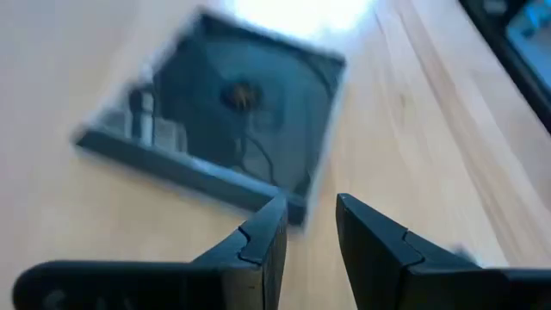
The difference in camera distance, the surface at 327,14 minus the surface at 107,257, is 0.147 meters.
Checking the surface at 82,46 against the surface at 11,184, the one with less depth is the surface at 11,184.
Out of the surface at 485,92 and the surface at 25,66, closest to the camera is the surface at 25,66.
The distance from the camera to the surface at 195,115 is 0.165 meters.
